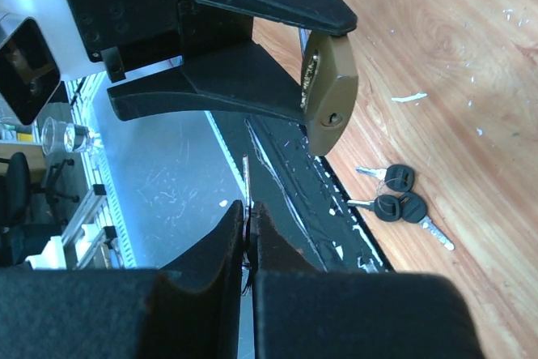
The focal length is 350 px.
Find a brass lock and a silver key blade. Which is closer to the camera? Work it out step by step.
Brass lock: at (329, 67), depth ≈ 14.5 cm
Silver key blade: at (426, 224), depth ≈ 32.2 cm
Depths: 14.5 < 32.2
Closer: brass lock
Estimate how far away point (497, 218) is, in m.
0.286
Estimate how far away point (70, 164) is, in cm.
314.8
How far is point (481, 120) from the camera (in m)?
0.298
